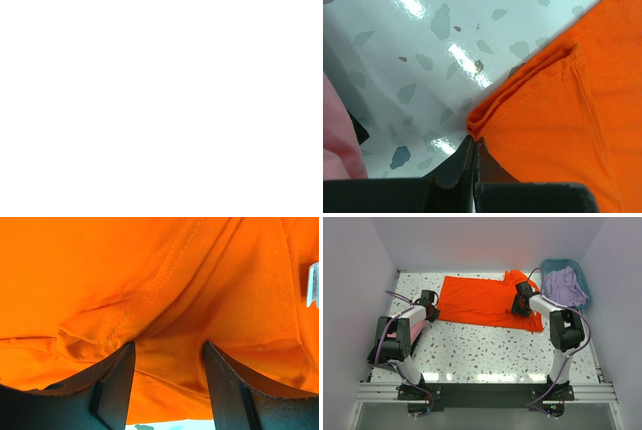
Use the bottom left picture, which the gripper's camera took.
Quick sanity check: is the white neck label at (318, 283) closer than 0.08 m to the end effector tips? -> no
